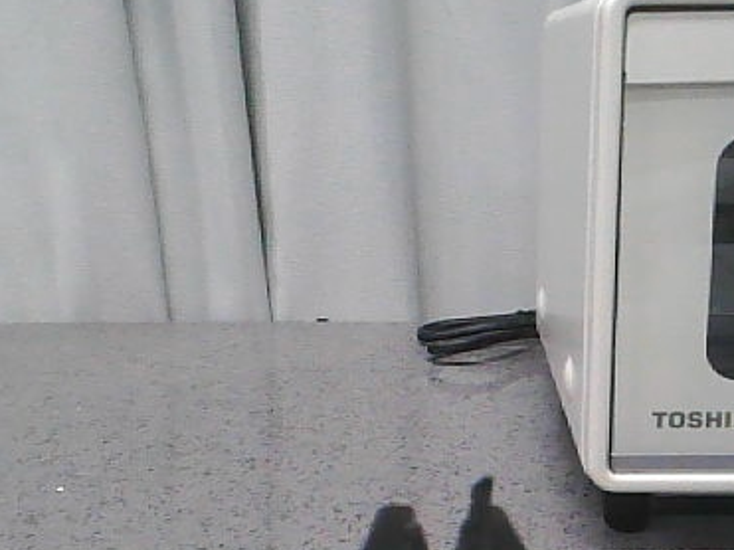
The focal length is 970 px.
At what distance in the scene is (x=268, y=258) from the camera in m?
0.70

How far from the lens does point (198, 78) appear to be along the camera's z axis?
0.67m

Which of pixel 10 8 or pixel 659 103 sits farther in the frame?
pixel 10 8

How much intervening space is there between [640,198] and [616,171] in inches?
0.52

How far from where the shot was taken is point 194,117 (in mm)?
675

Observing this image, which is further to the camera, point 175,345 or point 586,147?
point 175,345

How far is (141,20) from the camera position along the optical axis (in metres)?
0.68

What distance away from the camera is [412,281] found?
696 millimetres

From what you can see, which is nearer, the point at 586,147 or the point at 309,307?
the point at 586,147

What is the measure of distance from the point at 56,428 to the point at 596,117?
0.33 m

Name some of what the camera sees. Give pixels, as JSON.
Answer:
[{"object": "black cable", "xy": [477, 337]}]

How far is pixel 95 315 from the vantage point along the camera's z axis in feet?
2.37

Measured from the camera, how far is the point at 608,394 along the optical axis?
350 millimetres

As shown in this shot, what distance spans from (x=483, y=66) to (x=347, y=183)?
0.403 feet

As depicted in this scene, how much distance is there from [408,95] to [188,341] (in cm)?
22.4

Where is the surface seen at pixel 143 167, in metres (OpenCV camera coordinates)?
(-0.154, -0.074, 0.694)

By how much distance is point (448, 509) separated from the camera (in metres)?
0.40

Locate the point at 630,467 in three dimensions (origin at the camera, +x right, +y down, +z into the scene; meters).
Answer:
(0.096, 0.070, 0.347)
